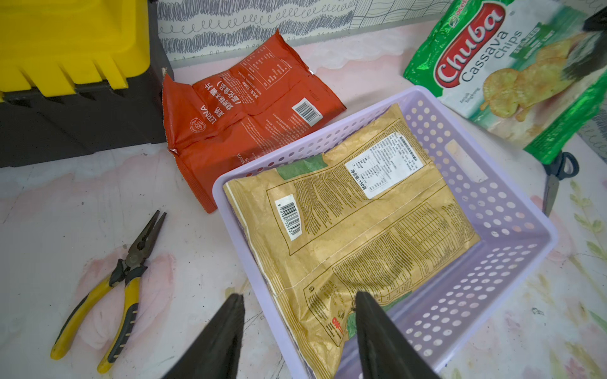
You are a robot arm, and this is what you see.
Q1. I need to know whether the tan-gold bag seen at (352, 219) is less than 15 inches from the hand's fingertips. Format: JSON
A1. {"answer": true}

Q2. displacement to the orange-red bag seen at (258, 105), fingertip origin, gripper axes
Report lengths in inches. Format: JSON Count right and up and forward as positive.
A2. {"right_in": -3, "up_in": 1, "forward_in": 13}

